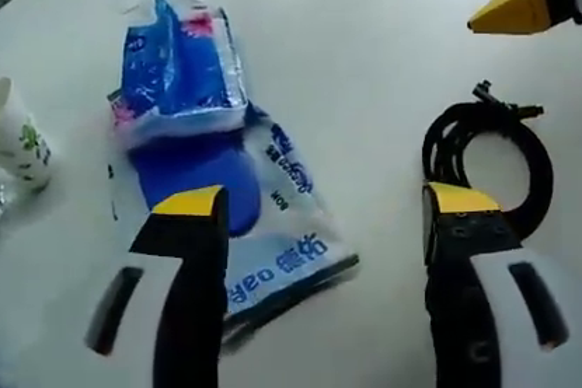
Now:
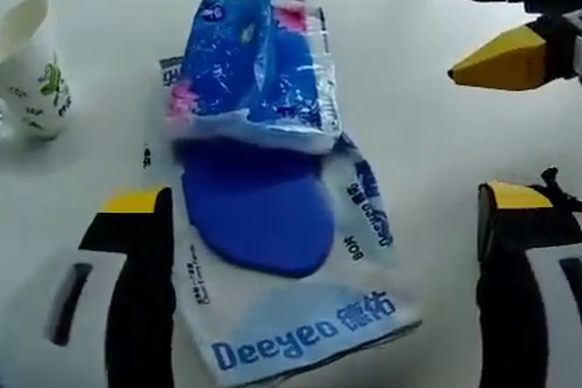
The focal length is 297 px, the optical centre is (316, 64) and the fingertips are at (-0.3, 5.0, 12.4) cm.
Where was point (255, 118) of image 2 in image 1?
[169, 111]
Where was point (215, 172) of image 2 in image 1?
[160, 167]
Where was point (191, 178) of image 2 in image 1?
[145, 178]
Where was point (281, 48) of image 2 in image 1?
[190, 53]
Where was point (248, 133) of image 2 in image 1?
[172, 127]
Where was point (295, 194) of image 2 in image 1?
[223, 166]
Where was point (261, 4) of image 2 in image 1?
[166, 24]
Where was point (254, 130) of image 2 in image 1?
[174, 123]
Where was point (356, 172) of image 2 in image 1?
[273, 136]
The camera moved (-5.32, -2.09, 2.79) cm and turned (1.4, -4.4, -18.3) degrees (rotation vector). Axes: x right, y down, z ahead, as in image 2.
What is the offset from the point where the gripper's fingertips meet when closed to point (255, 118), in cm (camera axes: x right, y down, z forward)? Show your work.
Same point in image 1: (169, 111)
Lens distortion: too large to triangulate
Estimated depth ≈ 14.5 cm
Right of the camera = (x - centre x) · depth / focal length = (255 - 316) · 14.5 / 297 = -3.0 cm
Down from the camera = (y - centre y) · depth / focal length = (118 - 64) · 14.5 / 297 = 2.6 cm
From the fingertips = (right, down, depth) - fingertips = (-3.0, 2.6, 14.5) - (-0.3, 5.0, 12.4) = (-2.7, -2.4, 2.1) cm
Between the fingers? no
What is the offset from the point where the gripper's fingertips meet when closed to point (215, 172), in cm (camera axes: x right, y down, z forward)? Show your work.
Same point in image 1: (160, 167)
Lens distortion: too large to triangulate
Estimated depth ≈ 15.0 cm
Right of the camera ≈ -5.6 cm
Down from the camera ≈ 6.0 cm
From the fingertips = (right, down, depth) - fingertips = (-5.6, 6.0, 15.0) - (-0.3, 5.0, 12.4) = (-5.3, 1.0, 2.6) cm
Between the fingers? no
